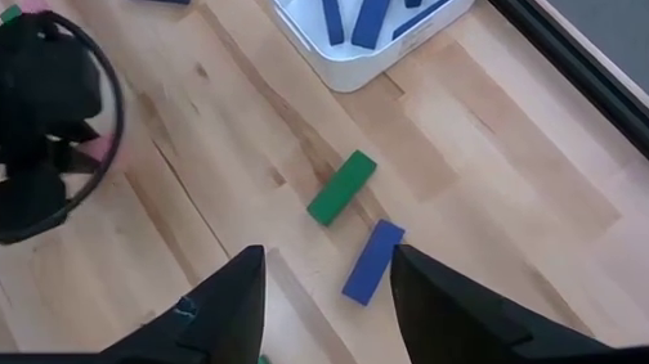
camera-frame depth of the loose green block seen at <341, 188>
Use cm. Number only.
38.6
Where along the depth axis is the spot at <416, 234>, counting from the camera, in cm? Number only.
38.6
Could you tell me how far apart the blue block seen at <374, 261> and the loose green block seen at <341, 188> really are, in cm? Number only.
7.2
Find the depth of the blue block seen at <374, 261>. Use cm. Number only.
36.8
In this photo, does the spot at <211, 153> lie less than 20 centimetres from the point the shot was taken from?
No
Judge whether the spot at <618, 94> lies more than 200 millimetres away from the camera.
Yes
